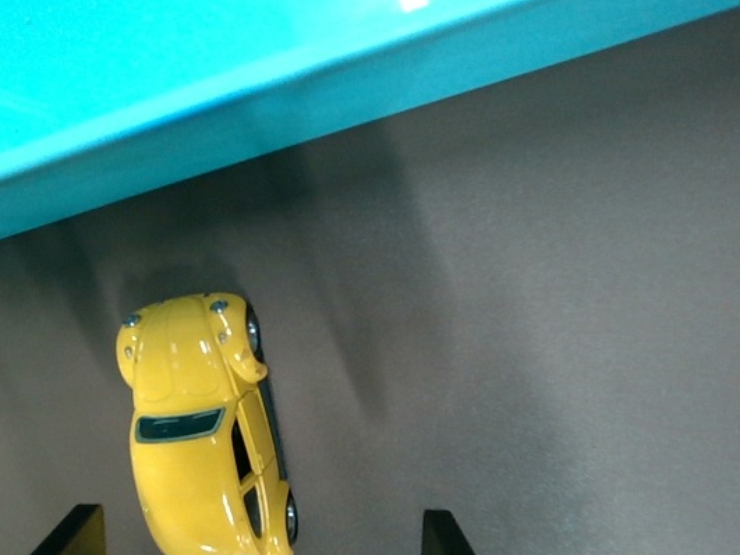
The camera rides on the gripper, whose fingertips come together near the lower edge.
Relative to the jaws and in their own frame, the yellow beetle car is 18mm to the left, 27mm up and 5mm forward.
